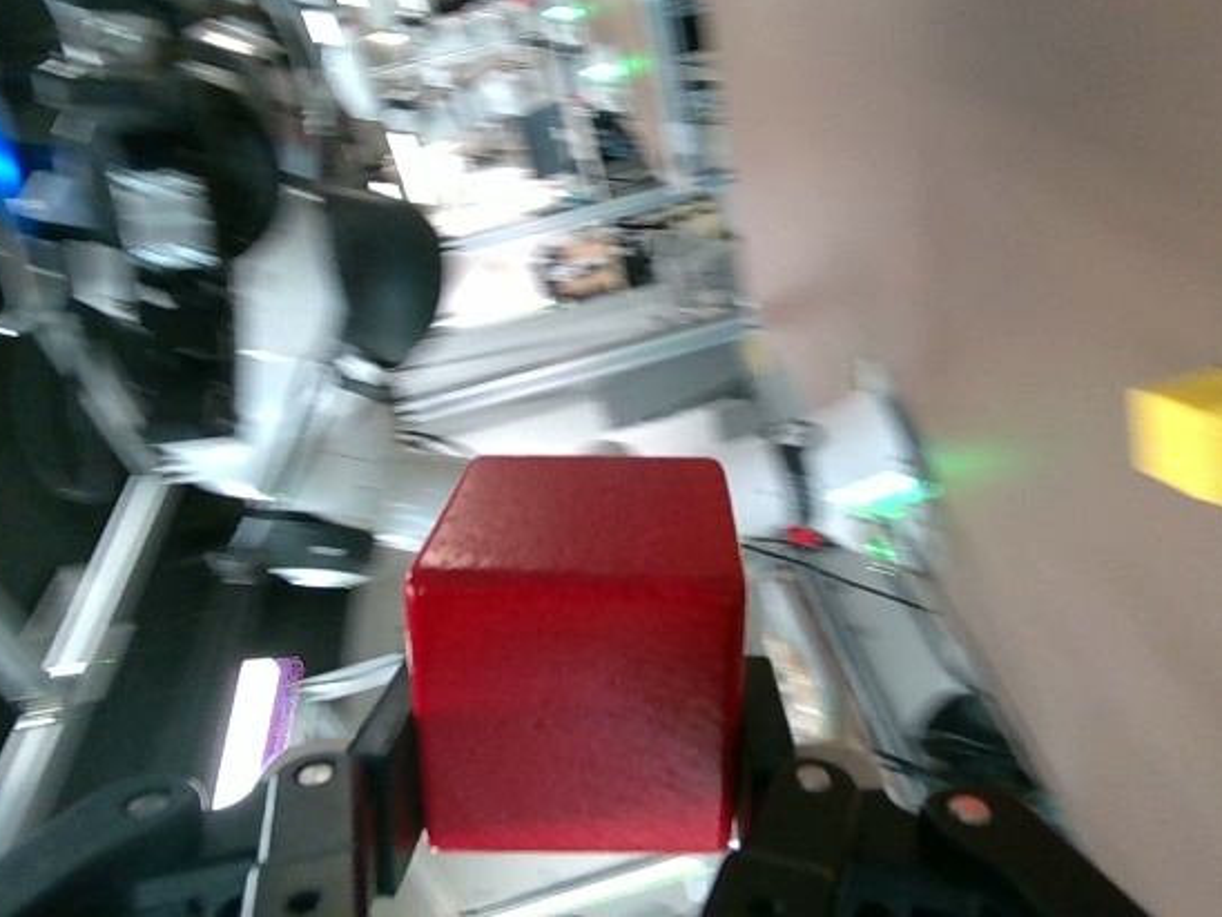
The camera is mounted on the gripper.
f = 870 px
What's the grasp width for the red block, in centimeters?
Answer:
5 centimetres
How far does the camera sit from the red block, in centimeters?
Answer:
13 centimetres
